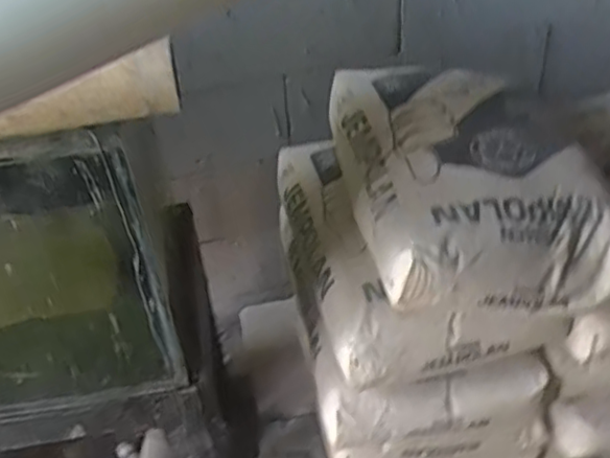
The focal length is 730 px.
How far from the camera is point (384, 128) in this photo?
120.2 centimetres

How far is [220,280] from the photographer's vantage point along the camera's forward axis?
70.18 inches

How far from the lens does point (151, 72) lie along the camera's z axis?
746 mm

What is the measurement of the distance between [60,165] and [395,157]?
1.878 feet

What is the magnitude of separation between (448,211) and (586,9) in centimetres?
82.3

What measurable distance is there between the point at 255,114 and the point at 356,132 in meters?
0.365

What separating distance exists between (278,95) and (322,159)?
218mm

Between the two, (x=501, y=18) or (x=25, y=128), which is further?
(x=501, y=18)

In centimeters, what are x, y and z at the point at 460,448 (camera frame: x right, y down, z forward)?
(27.8, 39.3, 131.5)

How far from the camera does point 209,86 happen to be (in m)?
1.459

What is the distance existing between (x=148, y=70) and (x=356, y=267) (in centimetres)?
55.9

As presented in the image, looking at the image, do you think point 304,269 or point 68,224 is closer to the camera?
point 68,224

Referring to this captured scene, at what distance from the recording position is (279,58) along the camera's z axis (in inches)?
57.82

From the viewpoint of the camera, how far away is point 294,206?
4.619 feet

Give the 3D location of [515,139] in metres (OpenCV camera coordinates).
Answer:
(0.327, -0.139, 1.144)

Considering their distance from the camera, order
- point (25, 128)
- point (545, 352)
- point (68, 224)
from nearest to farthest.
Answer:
point (25, 128)
point (68, 224)
point (545, 352)

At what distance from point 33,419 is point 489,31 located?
1168 millimetres

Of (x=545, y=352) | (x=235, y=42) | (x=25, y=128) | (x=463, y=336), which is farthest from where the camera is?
(x=235, y=42)

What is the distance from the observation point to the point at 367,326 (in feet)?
3.596

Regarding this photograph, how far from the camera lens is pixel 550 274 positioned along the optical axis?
3.390 ft

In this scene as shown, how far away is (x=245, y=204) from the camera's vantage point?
5.423 feet

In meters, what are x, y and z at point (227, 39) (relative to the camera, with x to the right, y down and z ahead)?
(-0.147, -0.357, 1.368)

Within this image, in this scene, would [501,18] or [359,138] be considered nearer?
[359,138]
